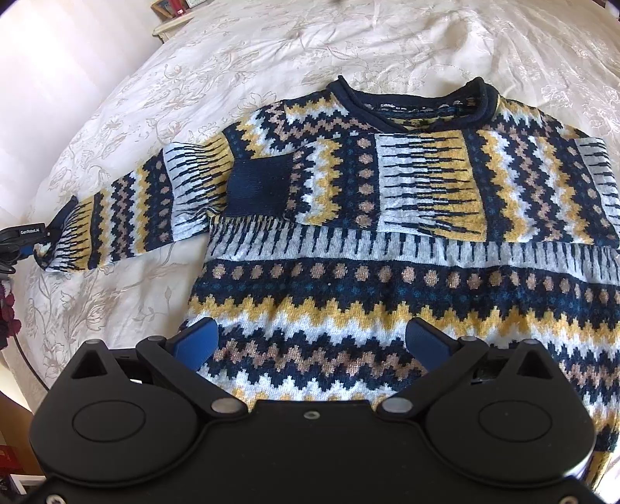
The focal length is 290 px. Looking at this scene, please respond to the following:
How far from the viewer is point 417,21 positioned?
38.0 cm

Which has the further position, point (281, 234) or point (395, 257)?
point (281, 234)

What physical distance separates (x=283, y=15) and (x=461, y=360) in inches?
28.58

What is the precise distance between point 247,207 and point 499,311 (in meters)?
0.236

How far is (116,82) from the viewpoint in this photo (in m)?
1.083

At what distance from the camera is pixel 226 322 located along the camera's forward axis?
22.0 cm

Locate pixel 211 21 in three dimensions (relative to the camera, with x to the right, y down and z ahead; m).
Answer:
(-0.287, -0.660, 0.581)

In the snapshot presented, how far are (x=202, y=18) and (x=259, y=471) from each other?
103.9cm

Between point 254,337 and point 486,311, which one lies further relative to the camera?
point 254,337

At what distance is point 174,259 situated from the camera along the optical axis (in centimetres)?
27.1

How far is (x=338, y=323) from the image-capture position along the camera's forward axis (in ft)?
0.667

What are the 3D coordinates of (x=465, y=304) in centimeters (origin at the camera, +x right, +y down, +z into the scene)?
(11.1, 3.6, 18.7)

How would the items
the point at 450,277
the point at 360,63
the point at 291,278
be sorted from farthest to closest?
1. the point at 360,63
2. the point at 291,278
3. the point at 450,277

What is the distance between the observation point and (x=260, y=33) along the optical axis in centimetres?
46.0

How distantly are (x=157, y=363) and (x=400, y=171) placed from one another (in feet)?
0.774

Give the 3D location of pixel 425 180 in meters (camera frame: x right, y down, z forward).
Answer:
(0.099, -0.065, 0.234)

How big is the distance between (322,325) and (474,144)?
0.716 ft

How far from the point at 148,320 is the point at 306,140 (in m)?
0.245

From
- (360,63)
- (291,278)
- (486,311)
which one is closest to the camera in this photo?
(486,311)

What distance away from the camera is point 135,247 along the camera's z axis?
29.1cm

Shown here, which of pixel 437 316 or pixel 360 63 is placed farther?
pixel 360 63

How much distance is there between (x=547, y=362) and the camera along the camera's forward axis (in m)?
0.061

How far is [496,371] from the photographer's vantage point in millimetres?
74
